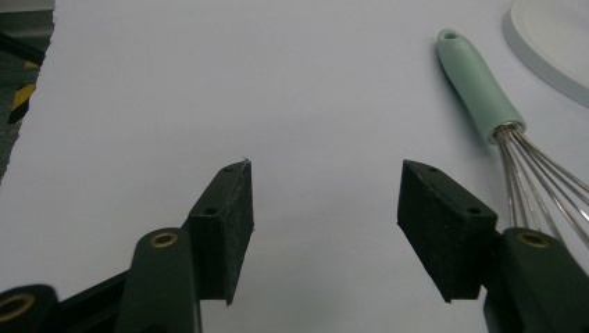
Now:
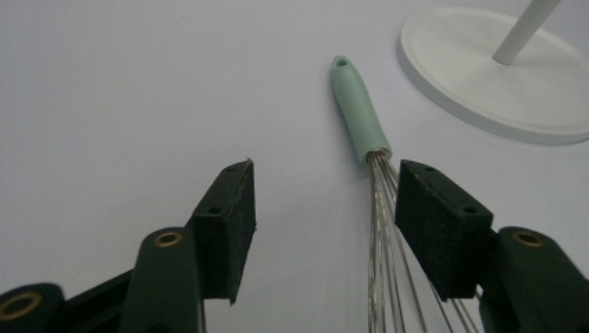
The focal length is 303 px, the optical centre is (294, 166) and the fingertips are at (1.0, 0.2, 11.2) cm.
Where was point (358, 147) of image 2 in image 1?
[480, 122]
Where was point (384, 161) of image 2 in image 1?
[520, 135]
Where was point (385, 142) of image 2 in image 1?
[517, 115]
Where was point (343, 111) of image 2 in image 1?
[456, 85]
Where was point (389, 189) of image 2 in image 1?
[531, 165]
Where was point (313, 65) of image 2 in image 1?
[414, 40]
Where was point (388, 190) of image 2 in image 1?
[528, 166]
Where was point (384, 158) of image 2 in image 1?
[518, 132]
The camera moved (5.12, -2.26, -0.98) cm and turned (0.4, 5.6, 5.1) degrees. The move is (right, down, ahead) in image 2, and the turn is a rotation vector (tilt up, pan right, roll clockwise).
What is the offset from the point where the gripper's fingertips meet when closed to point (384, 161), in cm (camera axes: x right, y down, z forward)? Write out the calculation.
In image 1: (520, 135)
Lens distortion: small
Without the rotation = (520, 135) rotated by (-0.4, -5.6, -5.1) degrees = (474, 122)
Disparity in x = 474 - 384 = 90 px
Pixels from centre = 474 - 294 = 180 px
Depth = (focal length * move right - pixels from centre * move ahead) / disparity = (303 * 5.12 - 180 * (-0.98)) / 90 = (1551.36 - (-176.4)) / 90 = 1727.76 / 90 = 19.2 cm
Right of the camera = (x - centre x) * depth / focal length = (384 - 294) * 19.2 / 303 = 5.7 cm
Down from the camera = (y - centre y) * depth / focal length = (161 - 166) * 19.2 / 303 = -0.3 cm
From the fingertips = (right, down, depth) - fingertips = (5.7, -0.3, 19.2) - (1.0, 0.2, 11.2) = (4.7, -0.5, 8.0) cm
If I closed now, would that point be between the fingertips? no
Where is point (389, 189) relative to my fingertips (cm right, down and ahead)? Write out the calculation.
In image 1: (531, 165)
Lens distortion: small
Without the rotation = (531, 165) rotated by (-0.4, -5.6, -5.1) degrees = (486, 149)
Disparity in x = 486 - 389 = 97 px
Pixels from centre = 486 - 294 = 192 px
Depth = (focal length * move right - pixels from centre * move ahead) / disparity = (303 * 5.12 - 192 * (-0.98)) / 97 = (1551.36 - (-188.16)) / 97 = 1739.52 / 97 = 17.9 cm
Right of the camera = (x - centre x) * depth / focal length = (389 - 294) * 17.9 / 303 = 5.6 cm
Down from the camera = (y - centre y) * depth / focal length = (189 - 166) * 17.9 / 303 = 1.4 cm
From the fingertips = (right, down, depth) - fingertips = (5.6, 1.4, 17.9) - (1.0, 0.2, 11.2) = (4.6, 1.2, 6.7) cm
If I closed now, would that point be between the fingertips? no
